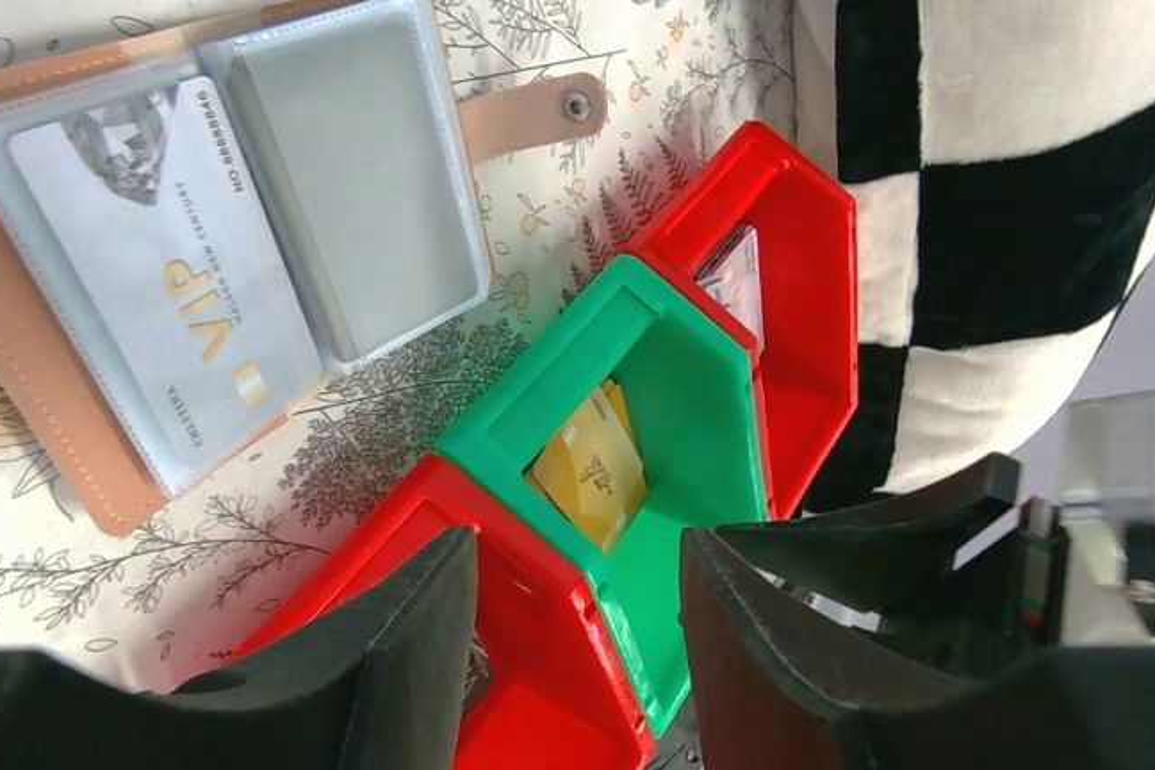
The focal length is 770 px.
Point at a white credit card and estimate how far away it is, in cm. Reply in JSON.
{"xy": [134, 168], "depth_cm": 17.4}
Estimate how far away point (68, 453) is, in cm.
17.7
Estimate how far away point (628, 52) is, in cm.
33.2
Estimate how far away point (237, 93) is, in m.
0.189
